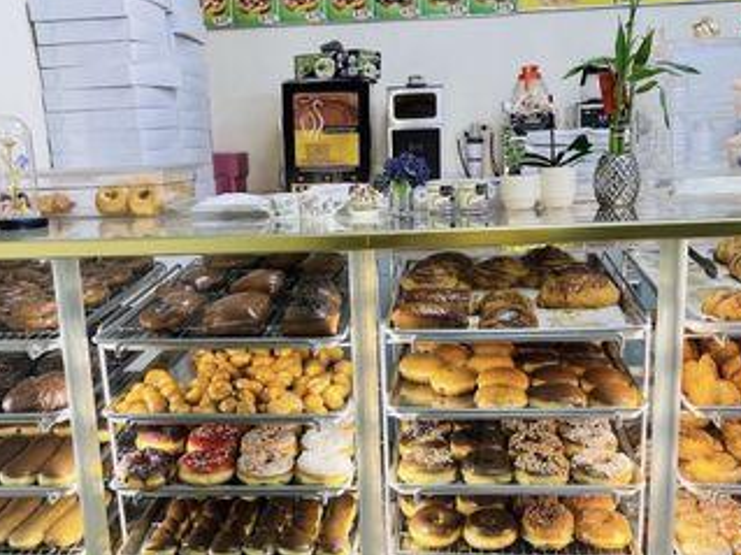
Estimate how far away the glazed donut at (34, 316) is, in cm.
236.9
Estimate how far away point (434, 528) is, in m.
2.485
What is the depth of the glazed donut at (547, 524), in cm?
245.3
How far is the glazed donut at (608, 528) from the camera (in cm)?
245.6
